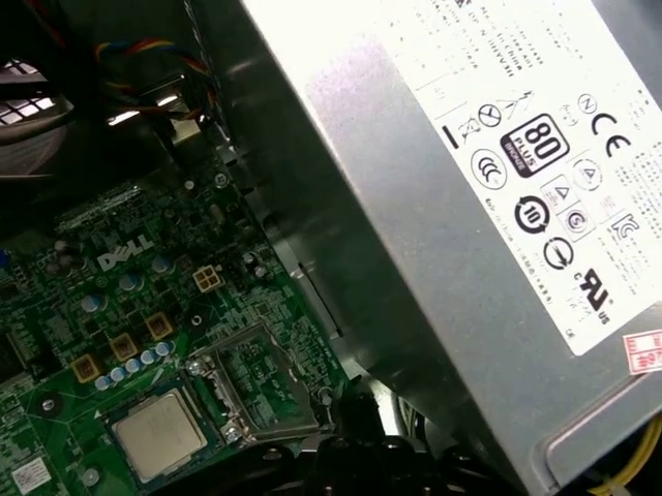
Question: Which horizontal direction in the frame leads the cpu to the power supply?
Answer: right

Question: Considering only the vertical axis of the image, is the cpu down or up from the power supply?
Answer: down

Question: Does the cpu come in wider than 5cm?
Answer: no

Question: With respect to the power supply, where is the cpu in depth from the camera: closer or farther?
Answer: farther

